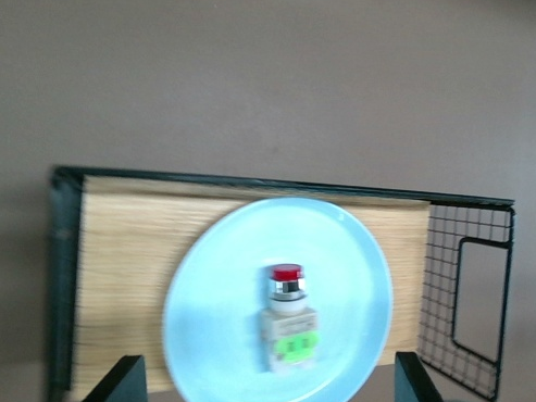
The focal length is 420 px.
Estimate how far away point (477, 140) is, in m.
0.633
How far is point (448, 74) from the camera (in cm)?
60.2
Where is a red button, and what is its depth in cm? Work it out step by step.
Pixel: (285, 272)
Opposite edges: (272, 272), (302, 272)
Apparent size = 302 - 272 = 30 px
Actual size ~ 2.3 cm
Depth = focal length * actual size / apparent size = 420 * 2.3 / 30 = 32.2 cm
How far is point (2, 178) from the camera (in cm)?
39.6
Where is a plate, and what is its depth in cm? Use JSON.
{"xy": [222, 375], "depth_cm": 31.7}
